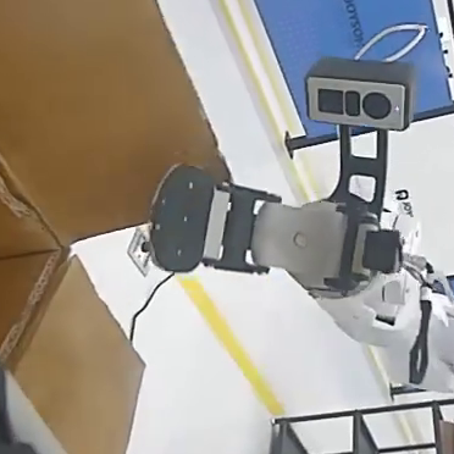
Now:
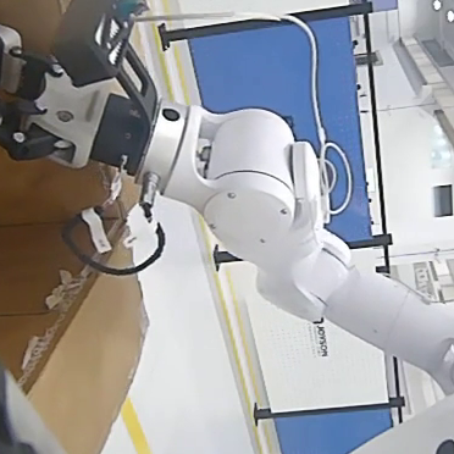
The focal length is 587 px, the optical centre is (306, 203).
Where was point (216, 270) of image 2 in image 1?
[290, 157]
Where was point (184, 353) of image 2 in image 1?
hidden
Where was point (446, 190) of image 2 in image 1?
out of view
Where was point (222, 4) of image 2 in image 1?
out of view
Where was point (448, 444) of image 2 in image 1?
out of view
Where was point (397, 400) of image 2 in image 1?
out of view
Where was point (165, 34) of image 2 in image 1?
out of view
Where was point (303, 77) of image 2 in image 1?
out of view
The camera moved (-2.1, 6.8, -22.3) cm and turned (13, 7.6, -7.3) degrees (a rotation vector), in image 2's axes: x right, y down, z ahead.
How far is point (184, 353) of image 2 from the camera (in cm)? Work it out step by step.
Match in image 1: hidden, so can't triangulate
Estimated depth ≈ 311.2 cm
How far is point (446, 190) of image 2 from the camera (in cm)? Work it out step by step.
Match in image 1: out of view, so can't triangulate
Estimated depth ≈ 812.5 cm
